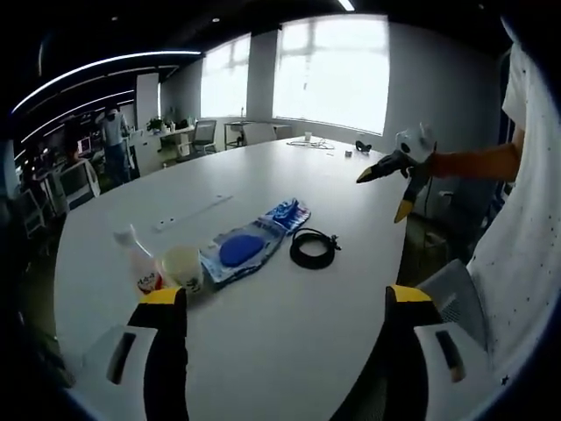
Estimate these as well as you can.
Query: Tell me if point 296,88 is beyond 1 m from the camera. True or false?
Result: true
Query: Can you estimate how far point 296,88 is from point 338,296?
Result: 2.93 m
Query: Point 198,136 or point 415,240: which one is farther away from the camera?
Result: point 198,136
